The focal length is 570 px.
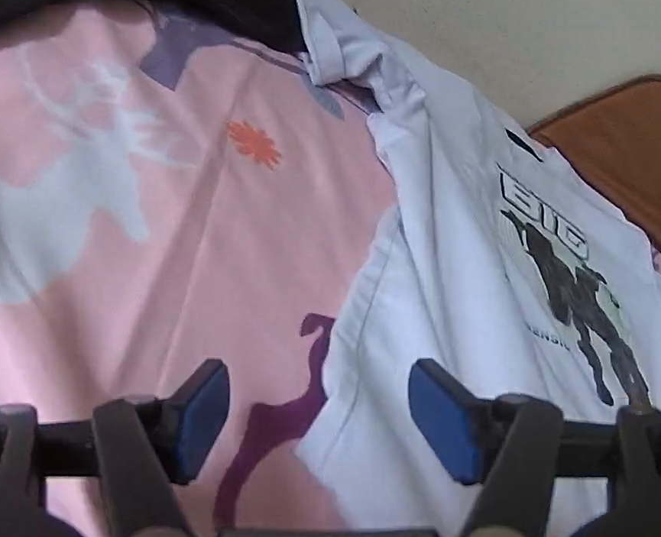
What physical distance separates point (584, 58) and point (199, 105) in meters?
0.55

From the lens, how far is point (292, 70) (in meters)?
0.38

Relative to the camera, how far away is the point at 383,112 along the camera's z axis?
1.392ft

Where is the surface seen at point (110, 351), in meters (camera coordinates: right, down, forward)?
(-0.070, 0.027, 0.171)

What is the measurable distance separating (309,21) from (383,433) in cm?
30.9

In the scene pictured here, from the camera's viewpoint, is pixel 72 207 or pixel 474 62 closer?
pixel 72 207

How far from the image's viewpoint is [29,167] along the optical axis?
0.621 feet

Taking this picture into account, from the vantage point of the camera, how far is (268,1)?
38.0cm

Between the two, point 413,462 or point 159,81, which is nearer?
point 413,462

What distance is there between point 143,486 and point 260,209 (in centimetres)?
20.1

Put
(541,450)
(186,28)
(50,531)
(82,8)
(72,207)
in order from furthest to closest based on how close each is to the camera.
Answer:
(186,28) → (82,8) → (72,207) → (541,450) → (50,531)

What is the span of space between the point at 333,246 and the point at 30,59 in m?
0.17

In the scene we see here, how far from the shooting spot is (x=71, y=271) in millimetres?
177

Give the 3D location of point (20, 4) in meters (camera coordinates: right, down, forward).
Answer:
(-0.151, -0.126, 0.225)

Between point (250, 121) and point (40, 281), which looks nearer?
point (40, 281)

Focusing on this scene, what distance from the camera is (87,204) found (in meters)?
0.20

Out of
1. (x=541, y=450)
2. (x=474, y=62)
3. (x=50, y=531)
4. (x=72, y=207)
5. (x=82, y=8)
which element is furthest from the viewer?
(x=474, y=62)

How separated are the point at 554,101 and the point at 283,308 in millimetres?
582

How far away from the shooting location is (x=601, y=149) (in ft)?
2.31

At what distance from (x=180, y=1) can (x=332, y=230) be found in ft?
0.63

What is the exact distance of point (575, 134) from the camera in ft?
2.27

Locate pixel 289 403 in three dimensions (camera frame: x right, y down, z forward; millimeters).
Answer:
(-15, 50, 206)

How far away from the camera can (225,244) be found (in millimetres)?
236
